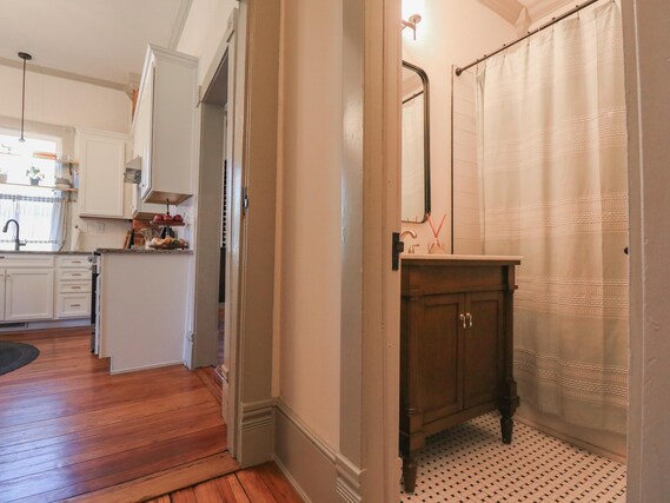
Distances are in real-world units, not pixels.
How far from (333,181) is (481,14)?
81.0 inches

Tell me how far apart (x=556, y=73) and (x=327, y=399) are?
1976 millimetres

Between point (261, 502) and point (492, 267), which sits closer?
point (261, 502)

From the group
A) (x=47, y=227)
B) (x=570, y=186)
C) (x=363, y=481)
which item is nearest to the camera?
(x=363, y=481)

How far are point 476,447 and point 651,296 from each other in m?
1.50

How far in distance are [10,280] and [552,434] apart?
505 centimetres

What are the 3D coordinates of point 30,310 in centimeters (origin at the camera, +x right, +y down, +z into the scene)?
(-343, 66, 353)

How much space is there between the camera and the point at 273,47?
136 centimetres

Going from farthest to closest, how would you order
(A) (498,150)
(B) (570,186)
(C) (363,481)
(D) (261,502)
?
(A) (498,150) → (B) (570,186) → (D) (261,502) → (C) (363,481)

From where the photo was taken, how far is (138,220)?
372 cm

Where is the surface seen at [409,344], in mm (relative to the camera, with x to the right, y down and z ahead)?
(273, 343, 1183)

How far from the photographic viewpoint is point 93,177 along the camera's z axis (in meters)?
4.09

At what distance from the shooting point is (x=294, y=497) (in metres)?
1.10

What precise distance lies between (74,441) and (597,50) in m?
3.08

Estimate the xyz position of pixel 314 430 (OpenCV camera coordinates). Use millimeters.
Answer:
(-69, 613, 1093)

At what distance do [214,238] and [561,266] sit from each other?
219 cm

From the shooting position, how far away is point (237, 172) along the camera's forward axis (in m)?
1.38

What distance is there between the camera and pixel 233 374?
1323 mm

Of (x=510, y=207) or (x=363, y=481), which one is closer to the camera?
(x=363, y=481)

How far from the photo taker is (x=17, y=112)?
3977 millimetres

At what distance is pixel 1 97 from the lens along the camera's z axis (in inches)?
154

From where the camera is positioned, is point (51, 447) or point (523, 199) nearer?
point (51, 447)

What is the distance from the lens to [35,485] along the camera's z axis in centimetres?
113
